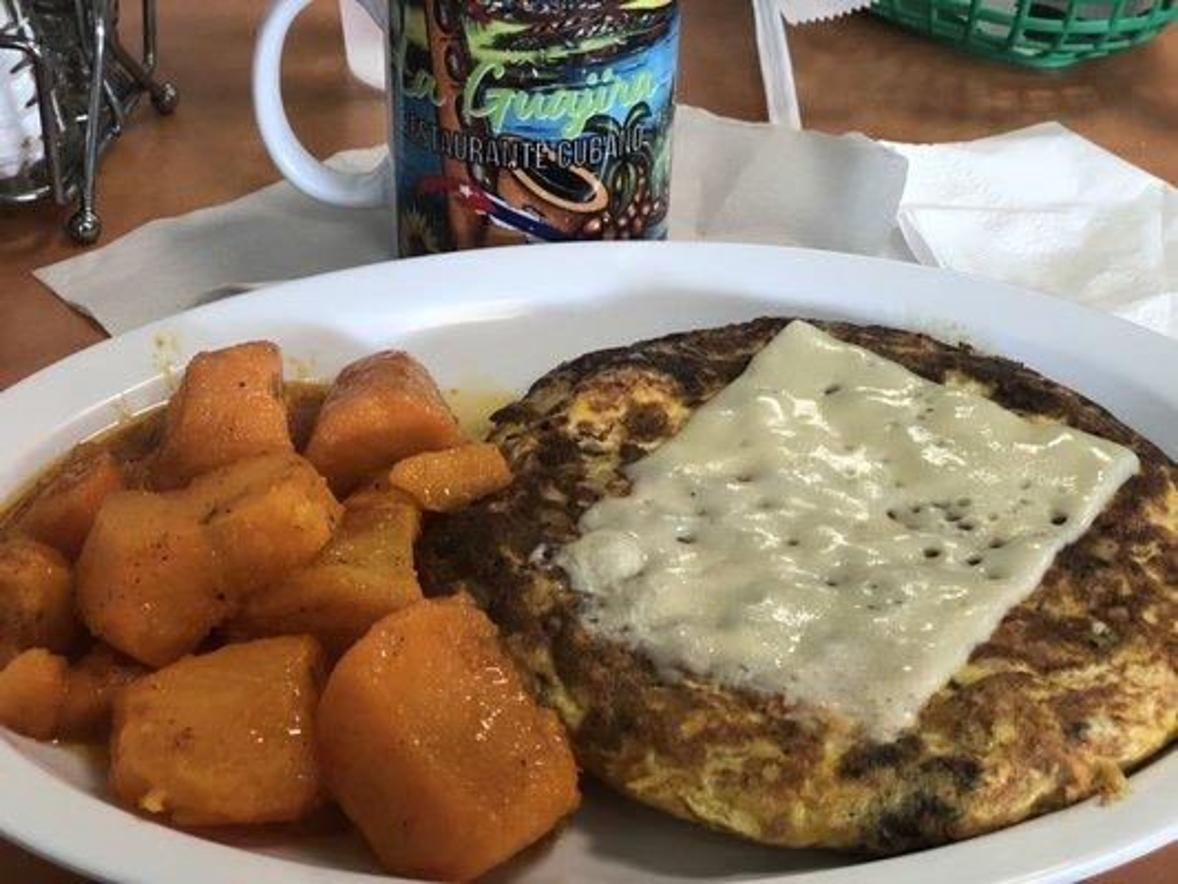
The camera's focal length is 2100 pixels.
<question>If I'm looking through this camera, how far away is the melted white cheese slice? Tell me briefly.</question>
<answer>It's 16 in away.</answer>
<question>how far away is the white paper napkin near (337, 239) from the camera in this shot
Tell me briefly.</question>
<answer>Roughly 22 in from the viewpoint.</answer>
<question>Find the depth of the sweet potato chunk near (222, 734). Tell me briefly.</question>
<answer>Its depth is about 14 in.</answer>
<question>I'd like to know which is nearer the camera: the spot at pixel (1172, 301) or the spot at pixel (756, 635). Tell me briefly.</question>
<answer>The spot at pixel (756, 635), by the look of it.</answer>
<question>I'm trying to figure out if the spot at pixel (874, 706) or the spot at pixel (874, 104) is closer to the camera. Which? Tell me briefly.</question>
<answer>Looks like the spot at pixel (874, 706).</answer>
